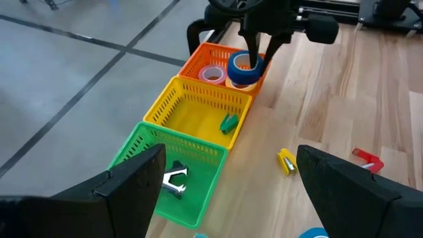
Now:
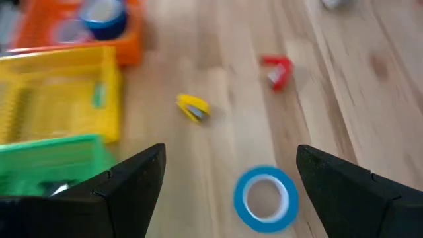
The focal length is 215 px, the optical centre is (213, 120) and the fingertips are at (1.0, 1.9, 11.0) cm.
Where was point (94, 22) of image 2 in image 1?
[238, 69]
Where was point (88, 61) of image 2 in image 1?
[230, 99]
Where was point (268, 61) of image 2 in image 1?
[361, 155]
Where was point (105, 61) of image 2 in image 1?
[246, 104]
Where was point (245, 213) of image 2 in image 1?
out of view
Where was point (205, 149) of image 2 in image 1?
[285, 194]
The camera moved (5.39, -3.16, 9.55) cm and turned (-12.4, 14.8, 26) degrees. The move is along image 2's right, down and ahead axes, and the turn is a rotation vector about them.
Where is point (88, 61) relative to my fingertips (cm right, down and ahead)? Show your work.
Same point in image 1: (230, 99)
Lens distortion: small
Without the rotation = (230, 99) rotated by (12.4, -14.8, -26) degrees = (152, 58)
Shift in x = 152 − 88 = 64 px
Pixels from centre = 152 − 213 = -61 px
Depth = (focal length × move right − pixels from centre × move ahead) ÷ shift = (215 × 5.39 − (-61) × 9.55) ÷ 64 = (1158.85 − (-582.55)) ÷ 64 = 1741.4 ÷ 64 = 27.2 cm
Right of the camera ≈ -15.9 cm
Down from the camera ≈ -7.6 cm
Offset = (right, down, depth) − fingertips = (-15.9, -7.6, 27.2) − (1.0, 1.9, 11.0) = (-16.9, -9.5, 16.2) cm
Between the fingers? no
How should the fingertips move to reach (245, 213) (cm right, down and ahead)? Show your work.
Same point in image 1: out of view, so can't triangulate
Depth by eye ≈ 20.3 cm
Right of the camera = (x − centre x) × depth ÷ focal length = (245 − 213) × 20.3 ÷ 215 = 3.0 cm
Down from the camera = (y − centre y) × depth ÷ focal length = (213 − 120) × 20.3 ÷ 215 = 8.8 cm
Offset = (right, down, depth) − fingertips = (3.0, 8.8, 20.3) − (1.0, 1.9, 11.0) = (2.0, 6.9, 9.3) cm
Between the fingers? no
